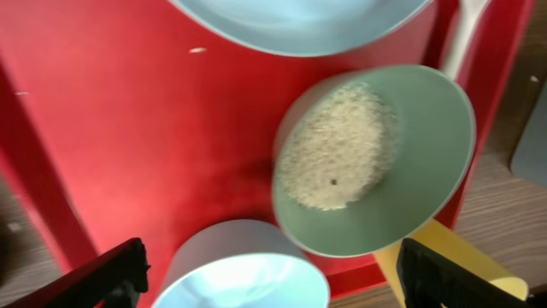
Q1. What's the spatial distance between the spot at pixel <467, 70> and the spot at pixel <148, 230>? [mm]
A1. 249 mm.

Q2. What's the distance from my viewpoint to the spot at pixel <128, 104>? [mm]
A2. 152 mm.

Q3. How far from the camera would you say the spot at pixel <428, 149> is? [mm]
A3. 180 mm.

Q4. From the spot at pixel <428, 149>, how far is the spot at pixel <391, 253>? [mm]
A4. 88 mm.

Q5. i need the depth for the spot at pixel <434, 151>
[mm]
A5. 177 mm.

